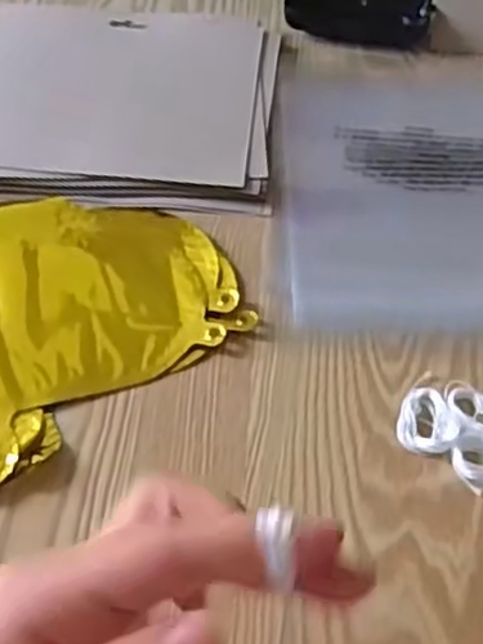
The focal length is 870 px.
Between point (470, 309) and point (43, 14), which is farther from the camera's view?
point (43, 14)

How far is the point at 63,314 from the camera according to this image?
1.600ft

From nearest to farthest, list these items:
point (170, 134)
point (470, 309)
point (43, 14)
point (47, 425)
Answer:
point (47, 425), point (470, 309), point (170, 134), point (43, 14)

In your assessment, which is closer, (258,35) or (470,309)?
(470,309)

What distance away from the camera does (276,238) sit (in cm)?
53.1

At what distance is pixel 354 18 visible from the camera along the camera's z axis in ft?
2.166

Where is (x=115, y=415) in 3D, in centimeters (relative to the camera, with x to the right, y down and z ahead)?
(-6.6, 4.9, 45.7)

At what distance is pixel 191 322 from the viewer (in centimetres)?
48.6

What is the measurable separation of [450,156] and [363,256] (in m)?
0.111

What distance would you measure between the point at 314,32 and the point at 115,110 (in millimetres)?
173

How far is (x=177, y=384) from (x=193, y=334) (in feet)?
0.101

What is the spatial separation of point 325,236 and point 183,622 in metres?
0.368

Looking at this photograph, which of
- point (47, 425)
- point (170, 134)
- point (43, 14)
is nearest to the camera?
point (47, 425)

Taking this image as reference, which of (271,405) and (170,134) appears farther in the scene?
(170,134)

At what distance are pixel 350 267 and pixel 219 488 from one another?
0.166m

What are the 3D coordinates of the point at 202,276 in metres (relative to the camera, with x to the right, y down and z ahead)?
(-0.022, -0.027, 0.507)

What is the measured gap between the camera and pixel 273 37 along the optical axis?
642 millimetres

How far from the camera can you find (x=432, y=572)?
0.408 metres

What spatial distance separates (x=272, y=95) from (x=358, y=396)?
244mm

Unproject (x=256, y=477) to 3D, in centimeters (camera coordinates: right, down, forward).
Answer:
(0.8, 7.8, 43.6)

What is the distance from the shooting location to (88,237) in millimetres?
526

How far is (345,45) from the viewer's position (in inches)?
25.74

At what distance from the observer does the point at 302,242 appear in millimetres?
530
